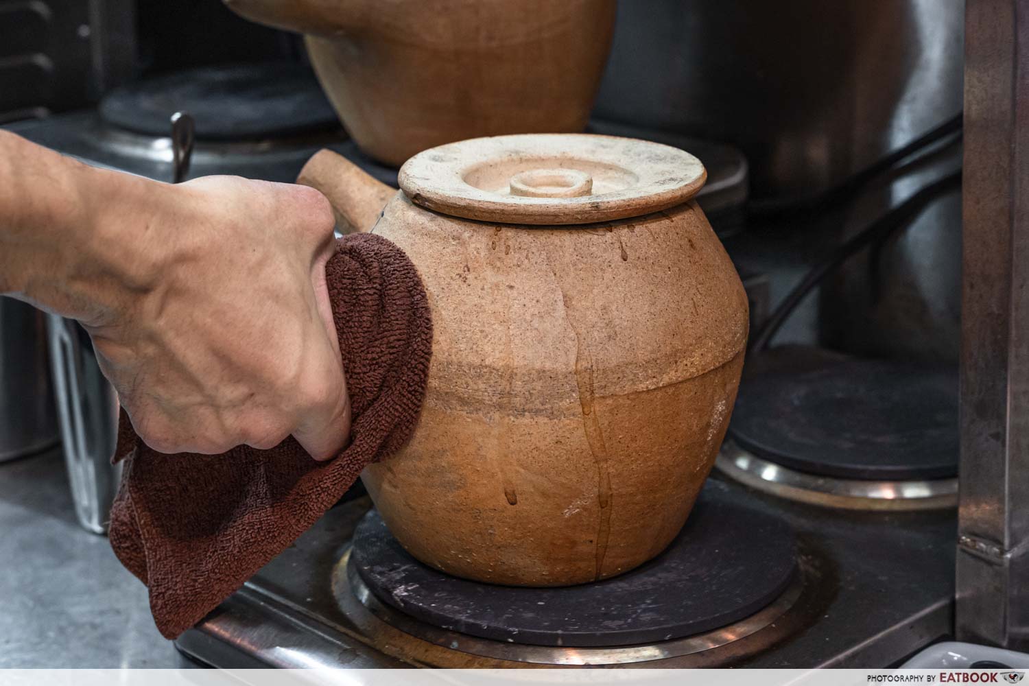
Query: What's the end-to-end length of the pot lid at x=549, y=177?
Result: approx. 4.8 inches
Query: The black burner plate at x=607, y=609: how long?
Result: approx. 6.7 inches
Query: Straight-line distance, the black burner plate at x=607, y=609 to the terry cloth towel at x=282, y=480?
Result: approx. 5.5 inches
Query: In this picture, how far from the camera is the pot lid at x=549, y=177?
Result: approx. 30.6 inches
